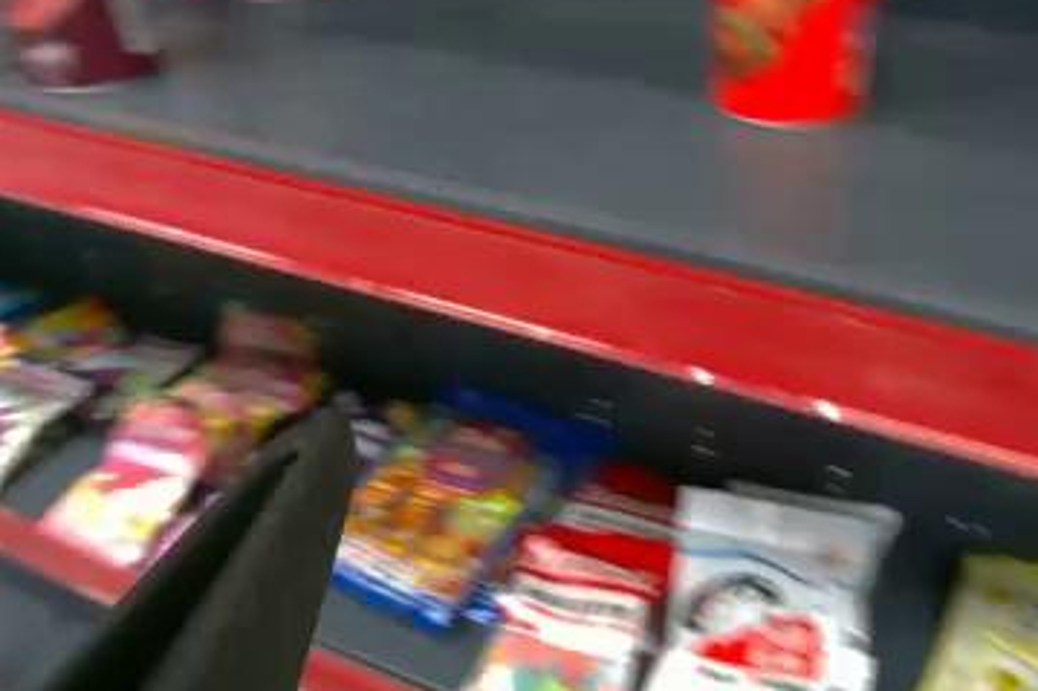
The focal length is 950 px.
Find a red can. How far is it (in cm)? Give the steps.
Pixel: (796, 1)
Edge pixels: (715, 40), (871, 40)
Span in the image = 871 - 715 = 156 px
True span ≈ 6.8 cm
Distance from the camera = focal length × true span / span in the image = 950 × 6.8 / 156 = 41.4 cm
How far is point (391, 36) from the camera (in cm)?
54.6
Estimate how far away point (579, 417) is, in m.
0.886
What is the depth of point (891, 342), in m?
0.325
